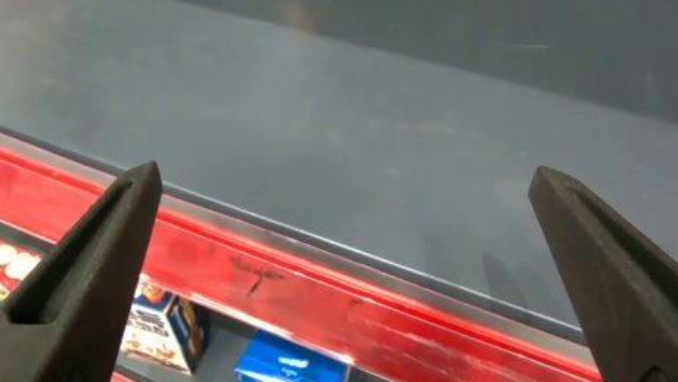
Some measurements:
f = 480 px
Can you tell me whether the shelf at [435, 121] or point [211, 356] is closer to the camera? shelf at [435, 121]
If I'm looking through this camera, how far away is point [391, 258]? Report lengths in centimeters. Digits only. 18.2
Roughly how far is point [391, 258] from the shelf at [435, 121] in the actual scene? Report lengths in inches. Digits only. 3.2
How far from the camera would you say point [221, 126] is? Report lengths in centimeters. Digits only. 22.2
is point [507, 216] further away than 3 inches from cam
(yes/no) Yes
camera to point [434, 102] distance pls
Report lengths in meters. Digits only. 0.243
